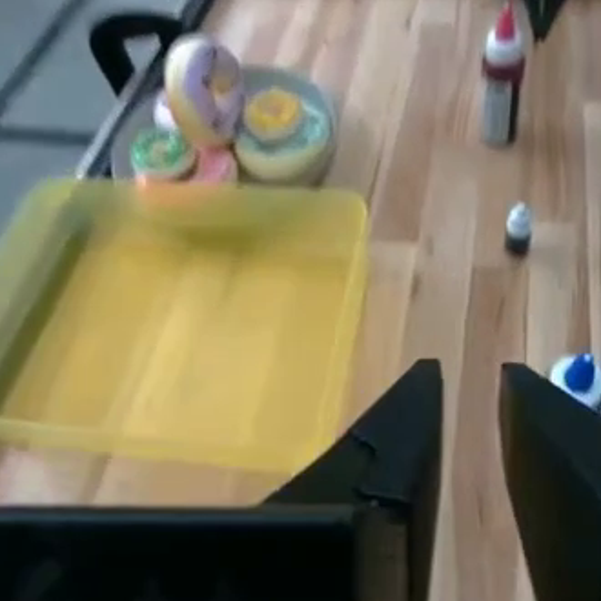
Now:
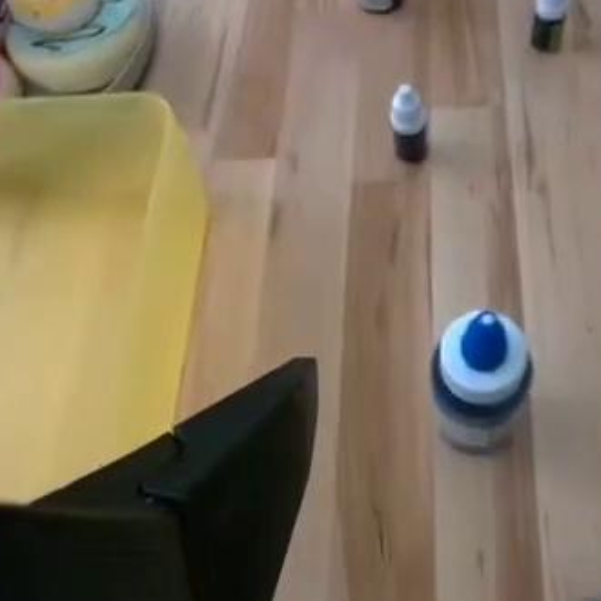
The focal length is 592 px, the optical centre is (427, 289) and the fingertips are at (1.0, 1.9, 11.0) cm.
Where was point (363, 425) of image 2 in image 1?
[472, 437]
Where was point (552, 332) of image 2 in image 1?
out of view
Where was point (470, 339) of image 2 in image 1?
[571, 370]
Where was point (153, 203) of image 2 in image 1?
[353, 267]
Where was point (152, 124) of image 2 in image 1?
[347, 214]
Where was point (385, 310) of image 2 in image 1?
[491, 359]
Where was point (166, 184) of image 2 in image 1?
[359, 255]
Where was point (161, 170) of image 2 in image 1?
[357, 245]
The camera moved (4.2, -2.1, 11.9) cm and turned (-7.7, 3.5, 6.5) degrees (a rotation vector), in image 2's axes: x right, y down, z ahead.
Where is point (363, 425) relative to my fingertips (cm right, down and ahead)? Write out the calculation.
Same point in image 1: (472, 437)
Lens distortion: small
Corrected for the turn = (472, 437) rotated by (7.7, -3.5, -6.5) degrees = (447, 351)
Disparity in x = 447 − 363 = 84 px
Pixels from centre = 447 − 427 = 20 px
Depth = (focal length × move right − pixels from centre × move ahead) ÷ disparity = (592 × 4.2 − 20 × 11.9) ÷ 84 = (2486.4 − 238) ÷ 84 = 2248.4 ÷ 84 = 26.8 cm
Right of the camera = (x − centre x) × depth ÷ focal length = (363 − 427) × 26.8 ÷ 592 = -2.9 cm
Down from the camera = (y − centre y) × depth ÷ focal length = (425 − 289) × 26.8 ÷ 592 = 6.2 cm
Offset = (right, down, depth) − fingertips = (-2.9, 6.2, 26.8) − (1.0, 1.9, 11.0) = (-3.9, 4.3, 15.8) cm
Would closing now pinch that exact spot? no
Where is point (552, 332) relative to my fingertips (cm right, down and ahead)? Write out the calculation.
Same point in image 1: out of view, so can't triangulate
Estimated depth ≈ 28.1 cm
Right of the camera = (x − centre x) × depth ÷ focal length = (552 − 427) × 28.1 ÷ 592 = 5.9 cm
Down from the camera = (y − centre y) × depth ÷ focal length = (332 − 289) × 28.1 ÷ 592 = 2.0 cm
Offset = (right, down, depth) − fingertips = (5.9, 2.0, 28.1) − (1.0, 1.9, 11.0) = (4.9, 0.1, 17.1) cm
Would closing now pinch that exact spot? no
